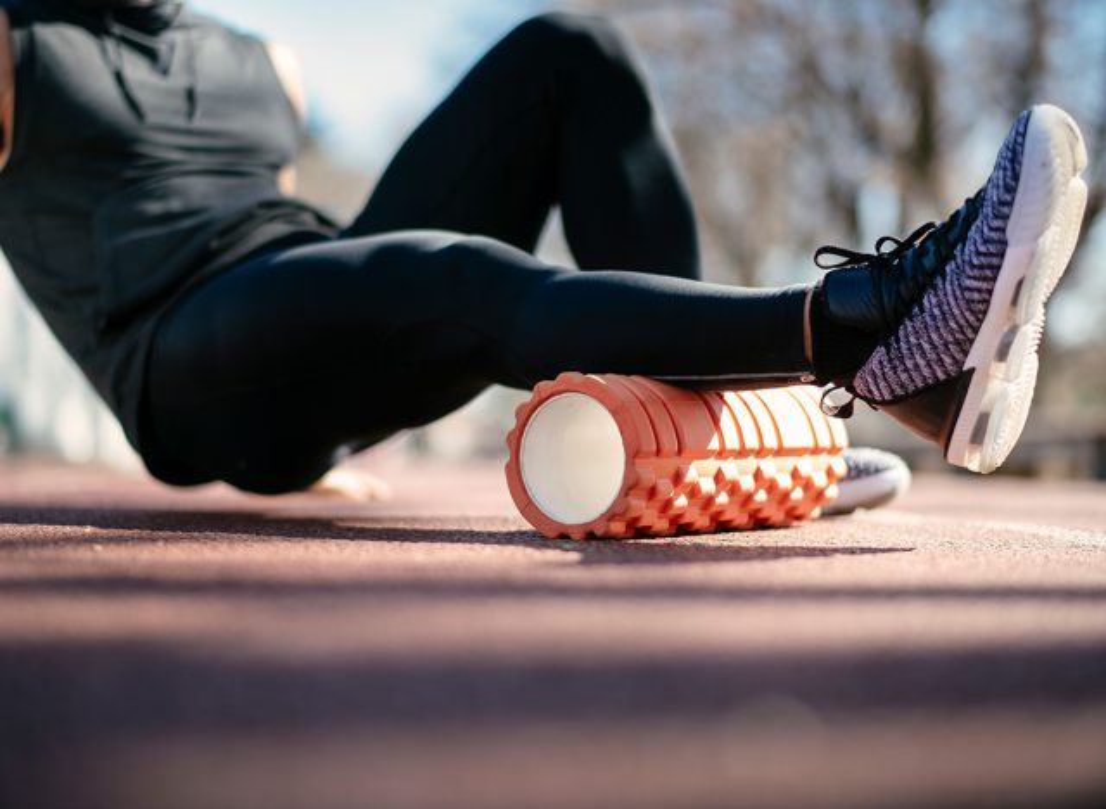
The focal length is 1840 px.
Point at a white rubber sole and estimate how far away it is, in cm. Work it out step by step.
Pixel: (1022, 291)
Opposite edges: (977, 471), (1067, 114)
Span in pixels = √((1067 − 977)² + (471 − 114)²) = 368 px
Physical span ≈ 27.8 cm
Distance from the camera = focal length × physical span ÷ span in pixels = 1840 × 27.8 ÷ 368 = 139.0 cm
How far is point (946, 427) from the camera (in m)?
1.459
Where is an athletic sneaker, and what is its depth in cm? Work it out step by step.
Pixel: (968, 296)
Opposite edges: (906, 424), (1061, 113)
Span in pixels = √((1061 − 906)² + (424 − 113)²) = 347 px
Physical span ≈ 26.7 cm
Distance from the camera = focal length × physical span ÷ span in pixels = 1840 × 26.7 ÷ 347 = 141.6 cm
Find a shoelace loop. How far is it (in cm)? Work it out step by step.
Pixel: (871, 256)
Opposite edges: (814, 263), (935, 229)
Span in pixels = √((935 − 814)² + (263 − 229)²) = 126 px
Physical span ≈ 10.1 cm
Distance from the camera = focal length × physical span ÷ span in pixels = 1840 × 10.1 ÷ 126 = 147.5 cm
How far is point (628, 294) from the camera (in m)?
1.508
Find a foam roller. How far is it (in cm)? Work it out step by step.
Pixel: (669, 457)
Opposite edges: (510, 457), (839, 457)
Span in pixels = 839 − 510 = 329 px
Physical span ≈ 28.5 cm
Distance from the camera = focal length × physical span ÷ span in pixels = 1840 × 28.5 ÷ 329 = 159.4 cm
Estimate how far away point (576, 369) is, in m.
1.545
